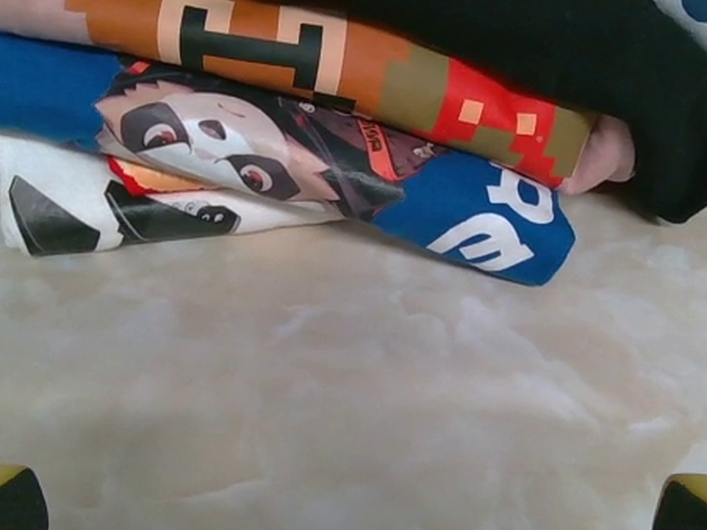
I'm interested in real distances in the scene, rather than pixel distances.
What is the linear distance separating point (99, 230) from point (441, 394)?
13.1 centimetres

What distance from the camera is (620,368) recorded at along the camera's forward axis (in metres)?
0.206

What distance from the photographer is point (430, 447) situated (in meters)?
0.180

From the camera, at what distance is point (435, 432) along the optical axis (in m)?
0.183

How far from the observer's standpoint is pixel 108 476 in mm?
166

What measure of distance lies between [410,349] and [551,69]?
0.099 m

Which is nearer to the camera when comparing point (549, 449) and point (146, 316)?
point (549, 449)

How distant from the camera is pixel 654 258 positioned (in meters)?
0.248

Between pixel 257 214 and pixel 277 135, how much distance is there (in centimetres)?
4.2

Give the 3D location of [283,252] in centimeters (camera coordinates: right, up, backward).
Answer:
(-2.7, 0.5, -23.5)

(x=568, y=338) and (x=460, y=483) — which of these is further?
(x=568, y=338)

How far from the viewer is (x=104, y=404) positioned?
182 millimetres

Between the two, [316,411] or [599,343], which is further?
[599,343]

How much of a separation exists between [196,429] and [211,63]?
0.109 metres

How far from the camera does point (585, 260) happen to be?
244 mm

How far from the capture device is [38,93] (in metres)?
0.191

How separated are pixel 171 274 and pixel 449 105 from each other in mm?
114

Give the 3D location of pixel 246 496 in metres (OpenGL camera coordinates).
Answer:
(-0.029, -0.063, -0.165)

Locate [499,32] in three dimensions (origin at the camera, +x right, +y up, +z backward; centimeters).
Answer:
(4.3, 6.8, -18.2)

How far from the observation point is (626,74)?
193 millimetres

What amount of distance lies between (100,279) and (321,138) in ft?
0.311
